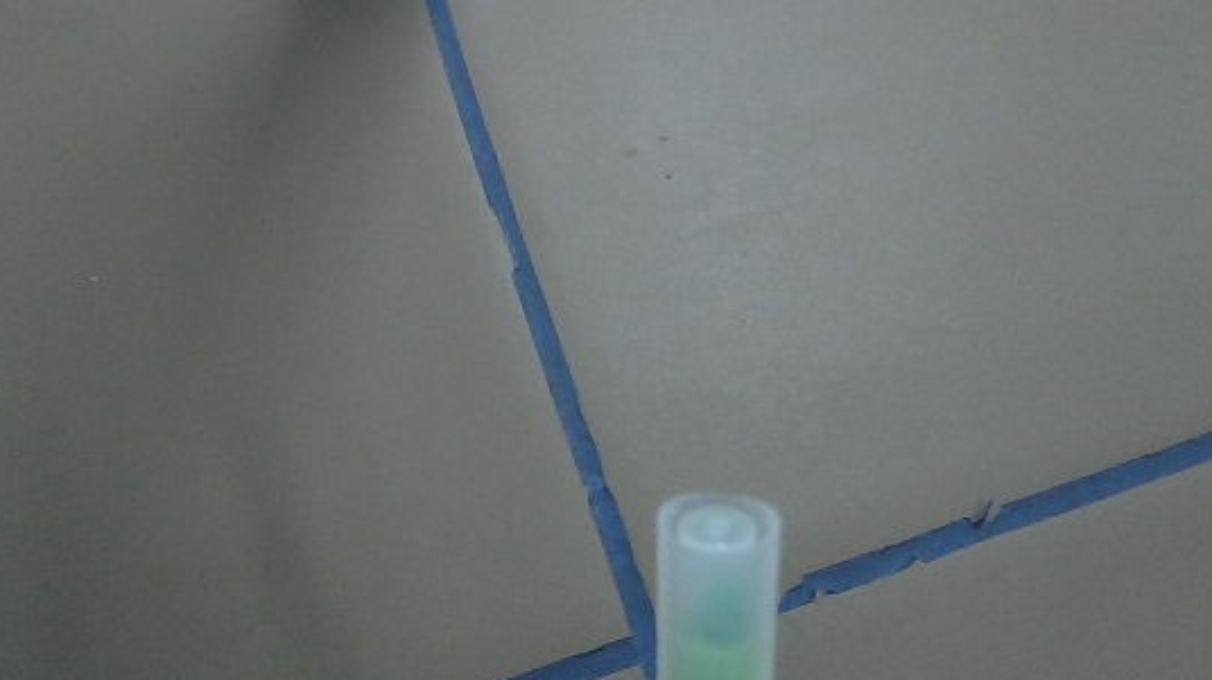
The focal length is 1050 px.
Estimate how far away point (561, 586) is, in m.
0.373
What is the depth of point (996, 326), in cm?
42.5
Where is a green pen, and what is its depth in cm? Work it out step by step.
Location: (715, 538)
Endpoints: (657, 662), (773, 664)
Apparent size = √((773 − 657)² + (664 − 662)²) = 116 px
True size ≈ 1.6 cm
Depth = focal length × true size ÷ apparent size = 1050 × 1.6 ÷ 116 = 14.5 cm
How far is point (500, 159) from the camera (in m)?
0.468
